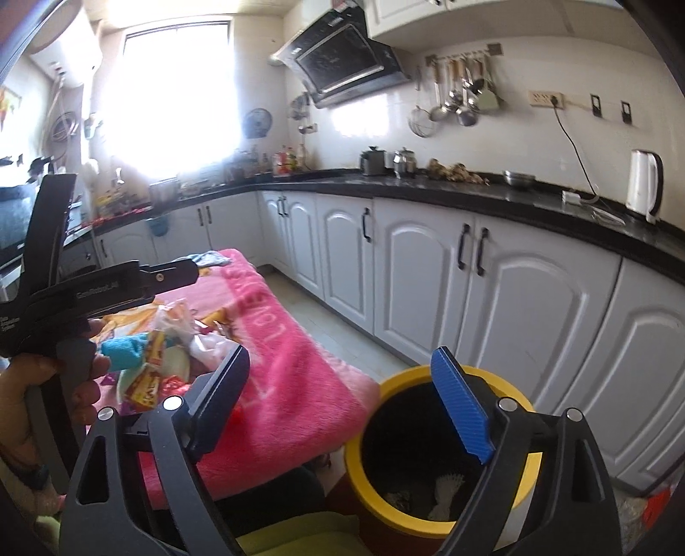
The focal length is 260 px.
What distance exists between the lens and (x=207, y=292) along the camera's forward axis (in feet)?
1.897

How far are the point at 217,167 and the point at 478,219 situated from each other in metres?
2.203

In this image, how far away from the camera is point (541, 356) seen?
0.517 metres

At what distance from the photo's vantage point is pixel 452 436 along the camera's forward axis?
1.325 feet

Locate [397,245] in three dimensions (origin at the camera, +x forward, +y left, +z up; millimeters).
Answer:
(862, -192, 121)

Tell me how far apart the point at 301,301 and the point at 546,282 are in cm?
139.7

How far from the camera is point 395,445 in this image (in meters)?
0.411

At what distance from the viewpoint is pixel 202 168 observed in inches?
76.01

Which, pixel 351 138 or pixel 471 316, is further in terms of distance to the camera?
pixel 351 138

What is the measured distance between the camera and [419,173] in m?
1.161

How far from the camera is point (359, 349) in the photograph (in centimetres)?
121.3

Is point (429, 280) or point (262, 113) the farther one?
point (262, 113)

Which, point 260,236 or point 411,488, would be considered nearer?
point 411,488

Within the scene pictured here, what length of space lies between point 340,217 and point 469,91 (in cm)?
85.6

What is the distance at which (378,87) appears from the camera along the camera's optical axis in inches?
48.54

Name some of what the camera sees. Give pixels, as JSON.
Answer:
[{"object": "yellow bin", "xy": [364, 462]}]

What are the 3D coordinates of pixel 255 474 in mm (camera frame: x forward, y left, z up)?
(208, 89, -202)

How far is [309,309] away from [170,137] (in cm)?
189.9
